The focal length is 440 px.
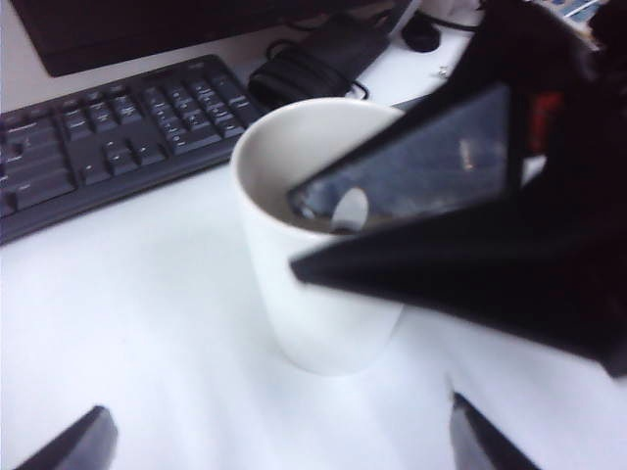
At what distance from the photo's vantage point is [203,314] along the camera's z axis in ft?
0.86

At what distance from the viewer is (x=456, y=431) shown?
101 millimetres

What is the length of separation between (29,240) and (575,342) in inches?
12.63

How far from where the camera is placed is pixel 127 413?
0.739 ft

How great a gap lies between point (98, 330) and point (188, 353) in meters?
0.06

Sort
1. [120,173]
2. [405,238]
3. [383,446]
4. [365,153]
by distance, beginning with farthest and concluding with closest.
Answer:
[120,173], [383,446], [365,153], [405,238]

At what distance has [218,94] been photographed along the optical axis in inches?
14.59

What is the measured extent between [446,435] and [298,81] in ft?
0.93

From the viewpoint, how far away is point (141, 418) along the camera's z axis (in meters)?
0.22

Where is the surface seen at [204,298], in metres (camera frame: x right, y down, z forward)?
(-0.071, 0.038, 0.270)

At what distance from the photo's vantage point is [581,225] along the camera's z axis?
0.269ft

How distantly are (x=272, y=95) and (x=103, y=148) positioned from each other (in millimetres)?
138

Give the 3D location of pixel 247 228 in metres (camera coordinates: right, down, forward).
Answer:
(-0.027, -0.003, 0.160)

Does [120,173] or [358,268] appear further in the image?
[120,173]

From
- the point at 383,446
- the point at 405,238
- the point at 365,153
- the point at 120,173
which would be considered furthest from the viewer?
the point at 120,173

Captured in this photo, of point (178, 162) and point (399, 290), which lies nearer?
point (399, 290)

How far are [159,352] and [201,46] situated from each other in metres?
0.32

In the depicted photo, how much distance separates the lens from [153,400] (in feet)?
0.75

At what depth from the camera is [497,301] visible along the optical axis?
10.6 cm

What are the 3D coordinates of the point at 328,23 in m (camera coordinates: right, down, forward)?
(0.006, -0.200, 0.421)

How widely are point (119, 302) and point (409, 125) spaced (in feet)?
0.71

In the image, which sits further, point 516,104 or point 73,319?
point 73,319

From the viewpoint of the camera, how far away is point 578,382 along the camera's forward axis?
0.23 meters
